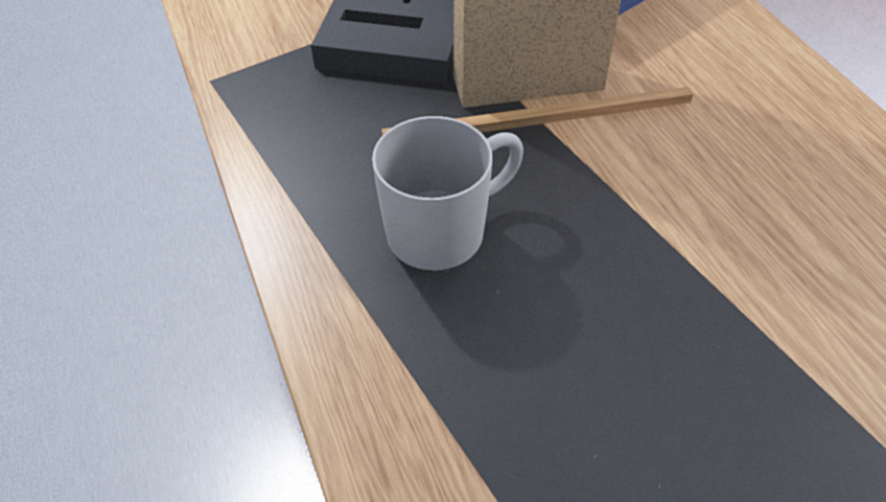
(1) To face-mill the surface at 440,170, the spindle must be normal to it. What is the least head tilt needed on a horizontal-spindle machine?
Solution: 4 degrees
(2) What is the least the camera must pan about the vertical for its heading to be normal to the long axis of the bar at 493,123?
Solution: 11 degrees
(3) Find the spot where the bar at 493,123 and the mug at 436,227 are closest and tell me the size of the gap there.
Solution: 7 centimeters
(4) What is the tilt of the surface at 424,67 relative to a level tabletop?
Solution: 90 degrees
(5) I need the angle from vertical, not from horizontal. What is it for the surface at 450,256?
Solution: 4 degrees
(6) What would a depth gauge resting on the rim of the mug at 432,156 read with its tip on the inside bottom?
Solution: 7 centimeters
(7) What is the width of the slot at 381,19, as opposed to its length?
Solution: 2 centimeters
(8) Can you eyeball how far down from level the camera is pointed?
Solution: 50 degrees
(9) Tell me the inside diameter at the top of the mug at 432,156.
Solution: 8 centimeters
